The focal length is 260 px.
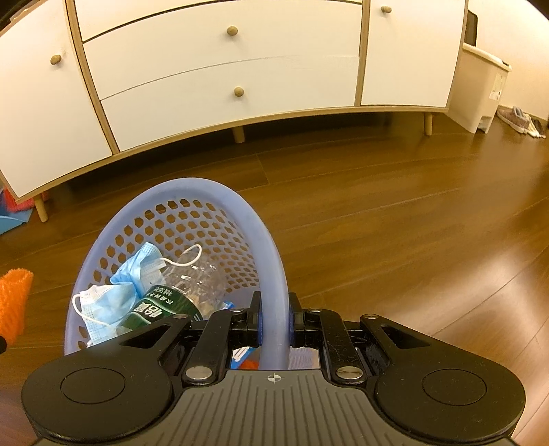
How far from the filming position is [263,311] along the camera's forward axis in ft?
0.345

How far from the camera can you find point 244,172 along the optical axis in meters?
0.606

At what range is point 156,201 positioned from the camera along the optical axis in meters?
0.175

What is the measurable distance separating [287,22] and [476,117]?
902 millimetres

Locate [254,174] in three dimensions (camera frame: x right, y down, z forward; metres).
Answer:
(-0.049, -0.152, 0.599)

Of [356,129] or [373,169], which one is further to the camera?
[356,129]

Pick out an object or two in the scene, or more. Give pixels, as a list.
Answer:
- basket (271, 247)

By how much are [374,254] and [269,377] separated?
1.382ft

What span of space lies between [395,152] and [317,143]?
0.230 m

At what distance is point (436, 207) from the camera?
20.22 inches

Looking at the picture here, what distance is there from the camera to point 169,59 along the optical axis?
37.1cm

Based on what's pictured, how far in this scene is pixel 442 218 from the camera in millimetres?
490

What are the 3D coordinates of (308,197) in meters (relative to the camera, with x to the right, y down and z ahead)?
(0.071, -0.087, 0.539)

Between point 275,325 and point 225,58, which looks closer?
point 275,325

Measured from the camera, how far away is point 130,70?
0.357 meters

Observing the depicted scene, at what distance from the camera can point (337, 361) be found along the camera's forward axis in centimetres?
6.2

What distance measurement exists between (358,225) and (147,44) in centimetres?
54.3

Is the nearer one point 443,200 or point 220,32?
point 220,32
